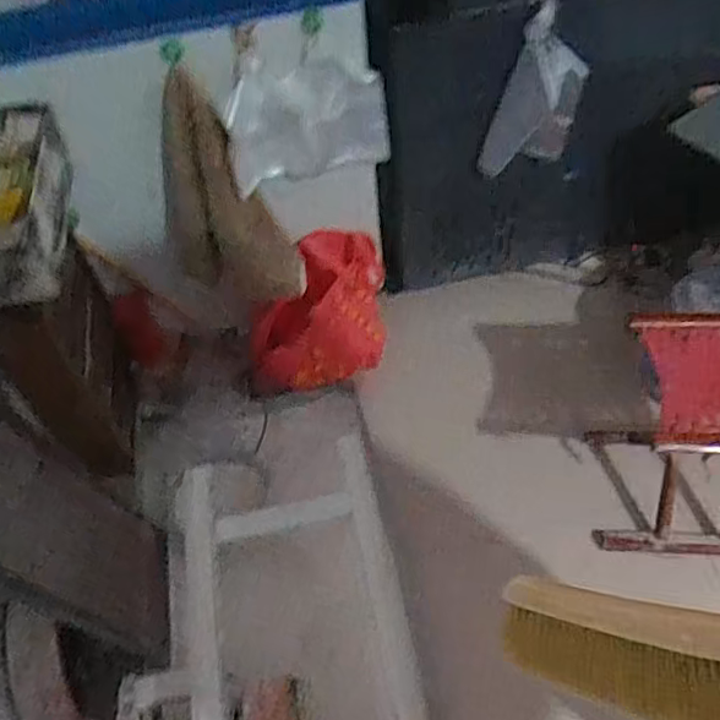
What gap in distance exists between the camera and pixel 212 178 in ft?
4.108

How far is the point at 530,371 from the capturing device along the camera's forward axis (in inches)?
68.20

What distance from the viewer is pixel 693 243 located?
1921mm

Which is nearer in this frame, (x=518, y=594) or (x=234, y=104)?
(x=518, y=594)

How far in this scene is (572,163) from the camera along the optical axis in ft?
5.204

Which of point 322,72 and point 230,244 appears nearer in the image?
point 322,72

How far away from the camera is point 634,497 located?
1.492m

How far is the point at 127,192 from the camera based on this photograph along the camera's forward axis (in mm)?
1286

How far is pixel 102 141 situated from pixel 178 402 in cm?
55.8

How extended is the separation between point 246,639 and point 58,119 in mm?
958

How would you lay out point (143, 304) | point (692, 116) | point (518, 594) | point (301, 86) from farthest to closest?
point (143, 304) → point (692, 116) → point (301, 86) → point (518, 594)

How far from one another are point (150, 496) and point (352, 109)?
2.960 feet

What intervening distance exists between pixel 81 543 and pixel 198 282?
597 mm

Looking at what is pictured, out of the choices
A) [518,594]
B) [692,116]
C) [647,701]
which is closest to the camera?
[647,701]

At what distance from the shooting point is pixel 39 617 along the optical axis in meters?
1.018

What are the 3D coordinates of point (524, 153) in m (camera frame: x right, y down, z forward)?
(0.345, -0.433, 1.434)

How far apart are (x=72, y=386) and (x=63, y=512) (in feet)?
0.927

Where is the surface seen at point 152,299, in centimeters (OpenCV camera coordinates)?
(-46.3, -13.5, 152.4)

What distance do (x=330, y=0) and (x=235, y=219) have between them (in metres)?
0.441

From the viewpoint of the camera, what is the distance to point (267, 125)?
3.970ft

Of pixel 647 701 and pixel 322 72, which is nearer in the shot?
pixel 647 701

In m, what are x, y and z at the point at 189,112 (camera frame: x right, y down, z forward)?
(-0.290, -0.421, 1.159)

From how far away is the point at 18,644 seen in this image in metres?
1.009
